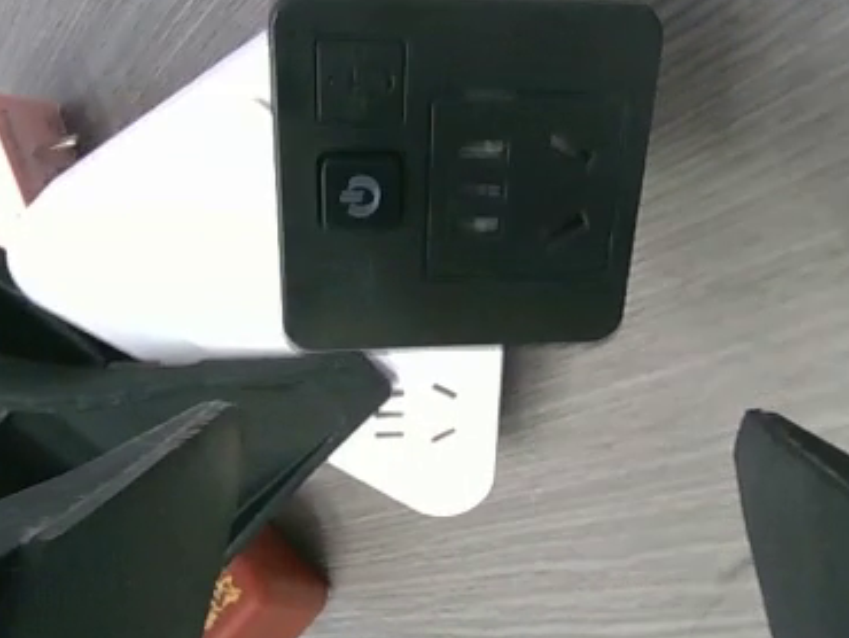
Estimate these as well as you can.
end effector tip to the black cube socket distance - 5cm
